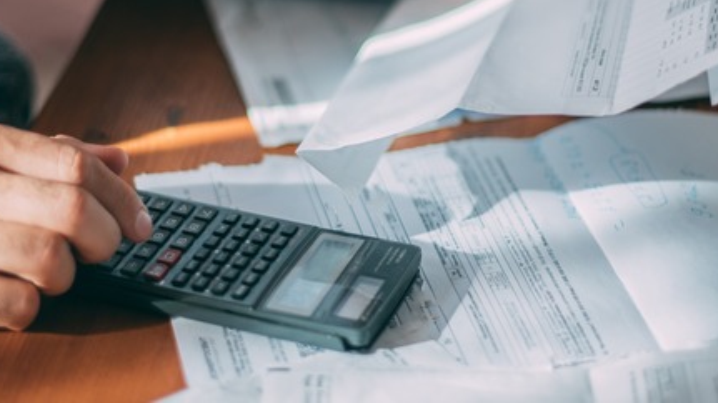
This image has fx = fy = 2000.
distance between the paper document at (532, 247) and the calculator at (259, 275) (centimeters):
11
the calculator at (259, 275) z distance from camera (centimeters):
72
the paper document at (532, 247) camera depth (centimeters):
76
